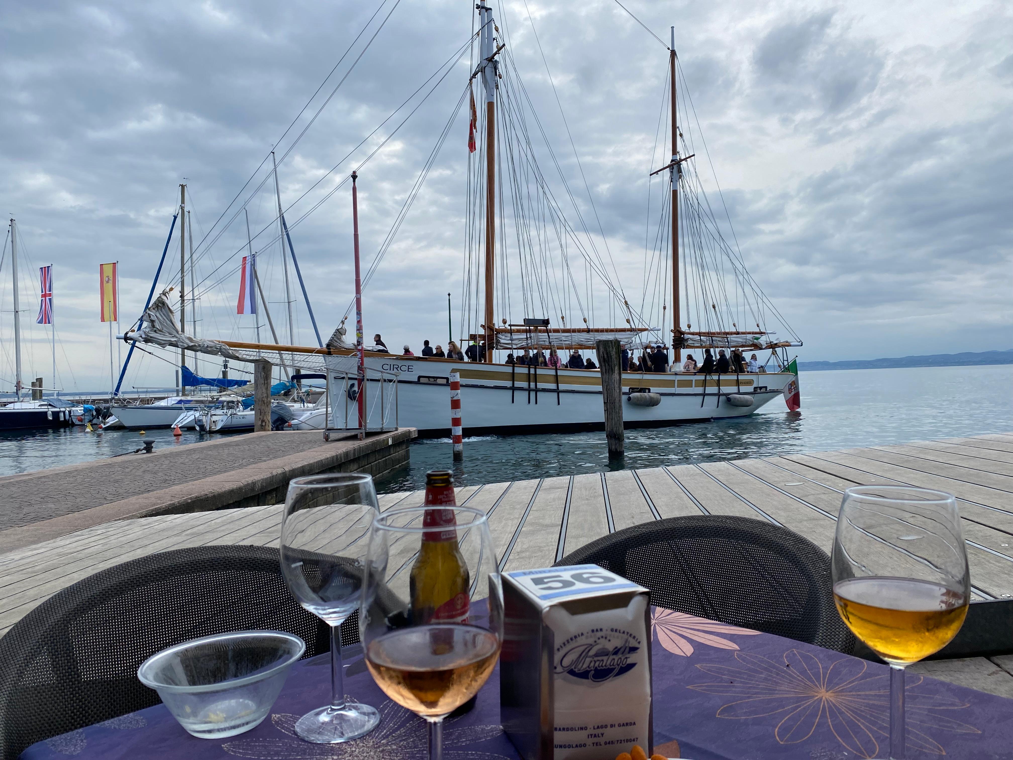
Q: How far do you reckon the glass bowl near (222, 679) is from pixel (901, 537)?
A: 55.7 cm.
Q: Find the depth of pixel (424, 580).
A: 52.7 cm.
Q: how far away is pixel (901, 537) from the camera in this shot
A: 55.0 cm.
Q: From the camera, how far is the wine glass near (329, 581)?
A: 57.6 cm.
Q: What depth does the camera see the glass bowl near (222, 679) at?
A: 59.6 cm.
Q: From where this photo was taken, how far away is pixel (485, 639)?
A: 53.6 cm.
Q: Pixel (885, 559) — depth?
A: 55.1 cm.
